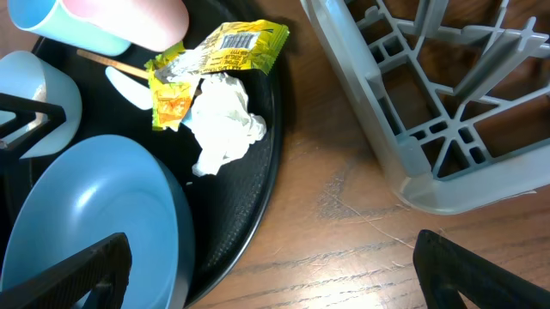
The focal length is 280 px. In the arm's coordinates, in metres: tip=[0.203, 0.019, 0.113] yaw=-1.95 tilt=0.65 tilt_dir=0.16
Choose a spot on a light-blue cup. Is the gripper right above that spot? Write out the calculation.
Light-blue cup: at (54, 22)
Where the gripper would land: (333, 217)
Offset right in the image ~ -0.210 m
Offset up in the image ~ 0.156 m
Image right, in the arm's axes = (cos(yaw), sin(yaw)) = (cos(-1.95), sin(-1.95)) = (-0.370, -0.929)
Image up, in the arm's axes = (-sin(yaw), cos(yaw)) = (0.929, -0.370)
Move = offset right * image right + offset up * image up = -0.210 * (-0.370, -0.929) + 0.156 * (0.929, -0.370) = (0.223, 0.137) m
Goal = tip + move = (0.203, 0.019) + (0.223, 0.137) = (0.426, 0.156) m
Distance to move = sqrt(0.223**2 + 0.137**2) = 0.262 m
Lined up (within 0.02 m)? 0.262 >= 0.02, so no
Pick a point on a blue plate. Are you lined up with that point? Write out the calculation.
Blue plate: at (106, 192)
Where the gripper would land: (333, 217)
Offset right in the image ~ -0.224 m
Offset up in the image ~ 0.016 m
Image right, in the arm's axes = (cos(yaw), sin(yaw)) = (cos(-1.95), sin(-1.95)) = (-0.370, -0.929)
Image up, in the arm's axes = (-sin(yaw), cos(yaw)) = (0.929, -0.370)
Move = offset right * image right + offset up * image up = -0.224 * (-0.370, -0.929) + 0.016 * (0.929, -0.370) = (0.098, 0.202) m
Goal = tip + move = (0.203, 0.019) + (0.098, 0.202) = (0.301, 0.221) m
Distance to move = sqrt(0.098**2 + 0.202**2) = 0.225 m
Lined up (within 0.02 m)? 0.225 >= 0.02, so no
